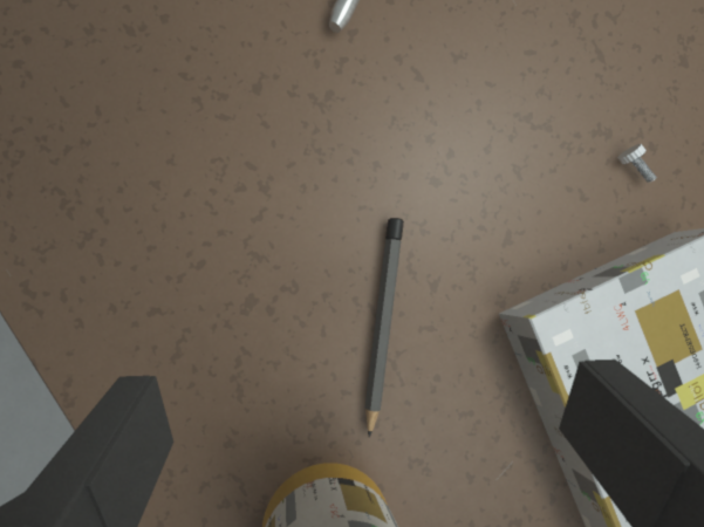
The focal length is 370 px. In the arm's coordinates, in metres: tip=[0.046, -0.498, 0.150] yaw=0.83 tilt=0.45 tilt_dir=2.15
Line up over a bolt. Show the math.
Bolt: at (637, 162)
Going straight down, the gripper lands at: (322, 340)
Offset right in the image ≈ 0.187 m
Offset up in the image ≈ 0.094 m
Image right, in the arm's axes = (cos(yaw), sin(yaw)) = (cos(0.83), sin(0.83)) = (0.675, 0.738)
Image up, in the arm's axes = (-sin(yaw), cos(yaw)) = (-0.738, 0.675)
Move = offset right * image right + offset up * image up = 0.187 * (0.675, 0.738) + 0.094 * (-0.738, 0.675) = (0.057, 0.201) m
New position = tip + move = (0.046, -0.498) + (0.057, 0.201) = (0.103, -0.297) m
Distance to move = sqrt(0.057^2 + 0.201^2) = 0.209 m
Lined up to begin with (within 0.02 m)? 0.209 >= 0.02, so no
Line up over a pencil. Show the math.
Pencil: at (383, 321)
Going straight down, the gripper lands at: (322, 340)
Offset right in the image ≈ 0.032 m
Offset up in the image ≈ 0.010 m
Image right, in the arm's axes = (cos(yaw), sin(yaw)) = (cos(0.83), sin(0.83)) = (0.675, 0.738)
Image up, in the arm's axes = (-sin(yaw), cos(yaw)) = (-0.738, 0.675)
Move = offset right * image right + offset up * image up = 0.032 * (0.675, 0.738) + 0.010 * (-0.738, 0.675) = (0.014, 0.030) m
New position = tip + move = (0.046, -0.498) + (0.014, 0.030) = (0.060, -0.468) m
Distance to move = sqrt(0.014^2 + 0.030^2) = 0.033 m
Lined up to begin with (within 0.02 m)? 0.033 >= 0.02, so no
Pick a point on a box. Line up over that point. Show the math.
Box: at (658, 336)
Going straight down, the gripper lands at: (322, 340)
Offset right in the image ≈ 0.173 m
Offset up in the image ≈ -0.003 m
Image right, in the arm's axes = (cos(yaw), sin(yaw)) = (cos(0.83), sin(0.83)) = (0.675, 0.738)
Image up, in the arm's axes = (-sin(yaw), cos(yaw)) = (-0.738, 0.675)
Move = offset right * image right + offset up * image up = 0.173 * (0.675, 0.738) + (-0.003) * (-0.738, 0.675) = (0.119, 0.126) m
New position = tip + move = (0.046, -0.498) + (0.119, 0.126) = (0.165, -0.372) m
Distance to move = sqrt(0.119^2 + 0.126^2) = 0.173 m
Lined up to begin with (within 0.02 m)? 0.173 >= 0.02, so no
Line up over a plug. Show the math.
Plug: at (347, 1)
Going straight down, the gripper lands at: (322, 340)
Offset right in the image ≈ 0.019 m
Offset up in the image ≈ 0.178 m
Image right, in the arm's axes = (cos(yaw), sin(yaw)) = (cos(0.83), sin(0.83)) = (0.675, 0.738)
Image up, in the arm's axes = (-sin(yaw), cos(yaw)) = (-0.738, 0.675)
Move = offset right * image right + offset up * image up = 0.019 * (0.675, 0.738) + 0.178 * (-0.738, 0.675) = (-0.119, 0.134) m
New position = tip + move = (0.046, -0.498) + (-0.119, 0.134) = (-0.073, -0.364) m
Distance to move = sqrt((-0.119)^2 + 0.134^2) = 0.179 m
Lined up to begin with (within 0.02 m)? 0.179 >= 0.02, so no
